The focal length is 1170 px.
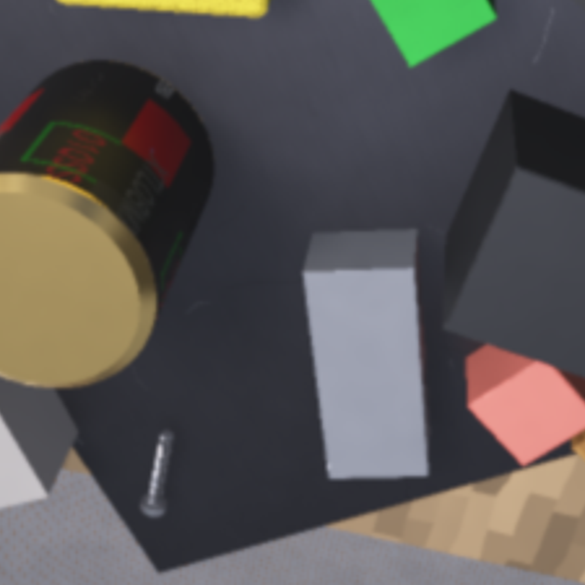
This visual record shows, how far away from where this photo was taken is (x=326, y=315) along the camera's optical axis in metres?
0.45

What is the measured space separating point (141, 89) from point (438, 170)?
0.368ft

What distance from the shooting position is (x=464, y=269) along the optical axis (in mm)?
397

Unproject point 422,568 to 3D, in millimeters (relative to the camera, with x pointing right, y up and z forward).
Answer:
(186, -397, 1659)

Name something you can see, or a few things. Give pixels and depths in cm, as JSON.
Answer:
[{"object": "can", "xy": [68, 227], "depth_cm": 35.4}, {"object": "cube", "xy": [529, 401], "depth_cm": 44.9}]

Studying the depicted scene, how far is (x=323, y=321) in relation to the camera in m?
0.45

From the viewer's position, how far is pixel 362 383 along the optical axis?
0.46 meters

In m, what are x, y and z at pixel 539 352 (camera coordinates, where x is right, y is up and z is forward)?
(0.085, -0.020, 0.397)

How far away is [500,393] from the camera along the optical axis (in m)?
0.45

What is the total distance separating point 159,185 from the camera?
0.39 meters

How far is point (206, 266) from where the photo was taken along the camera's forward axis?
481 millimetres

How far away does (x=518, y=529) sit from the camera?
20.83 inches
